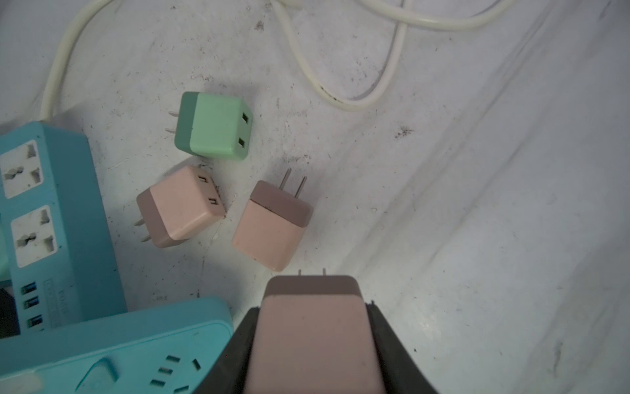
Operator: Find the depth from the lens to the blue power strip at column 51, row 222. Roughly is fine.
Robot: Roughly 16 cm from the viewpoint.
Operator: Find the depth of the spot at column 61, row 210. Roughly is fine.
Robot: Roughly 16 cm from the viewpoint.
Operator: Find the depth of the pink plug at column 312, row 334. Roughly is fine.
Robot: Roughly 7 cm from the viewpoint.
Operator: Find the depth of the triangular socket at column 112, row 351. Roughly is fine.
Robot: Roughly 11 cm from the viewpoint.
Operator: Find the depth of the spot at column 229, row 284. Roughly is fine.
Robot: Roughly 17 cm from the viewpoint.
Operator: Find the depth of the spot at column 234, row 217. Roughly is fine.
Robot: Roughly 18 cm from the viewpoint.
